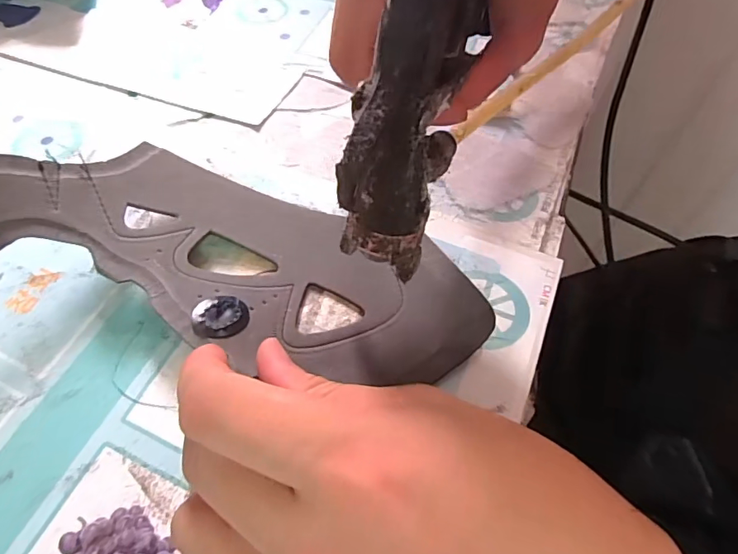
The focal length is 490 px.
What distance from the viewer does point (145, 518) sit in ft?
0.557

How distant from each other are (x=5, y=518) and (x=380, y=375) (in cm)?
14.8

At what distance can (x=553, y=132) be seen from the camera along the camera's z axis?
296 millimetres

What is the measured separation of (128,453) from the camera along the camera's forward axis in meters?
0.181

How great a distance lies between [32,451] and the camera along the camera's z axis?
17.9 cm

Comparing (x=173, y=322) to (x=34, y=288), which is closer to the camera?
(x=173, y=322)

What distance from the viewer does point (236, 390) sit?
12.8 centimetres

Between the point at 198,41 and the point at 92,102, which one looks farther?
the point at 198,41

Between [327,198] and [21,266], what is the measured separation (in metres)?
0.154

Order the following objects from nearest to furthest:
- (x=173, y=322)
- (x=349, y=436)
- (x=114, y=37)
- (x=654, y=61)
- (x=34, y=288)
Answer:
(x=349, y=436)
(x=173, y=322)
(x=34, y=288)
(x=114, y=37)
(x=654, y=61)

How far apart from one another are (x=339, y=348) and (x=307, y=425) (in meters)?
0.087

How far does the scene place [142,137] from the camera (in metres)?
0.279

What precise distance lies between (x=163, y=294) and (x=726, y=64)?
2.670 feet

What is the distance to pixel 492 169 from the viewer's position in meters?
0.272

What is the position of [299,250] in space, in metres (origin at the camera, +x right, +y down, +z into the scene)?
(-0.034, -0.013, 0.236)

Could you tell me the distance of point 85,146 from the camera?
10.71 inches

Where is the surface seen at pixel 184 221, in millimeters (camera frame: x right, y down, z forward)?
(-88, -27, 227)

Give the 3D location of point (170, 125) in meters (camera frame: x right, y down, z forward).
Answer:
(-0.120, -0.091, 0.285)

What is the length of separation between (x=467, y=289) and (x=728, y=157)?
736 mm

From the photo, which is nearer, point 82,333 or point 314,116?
point 82,333

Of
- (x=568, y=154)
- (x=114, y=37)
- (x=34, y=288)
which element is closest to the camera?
(x=34, y=288)

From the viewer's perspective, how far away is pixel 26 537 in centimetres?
16.3

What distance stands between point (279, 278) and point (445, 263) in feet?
0.255
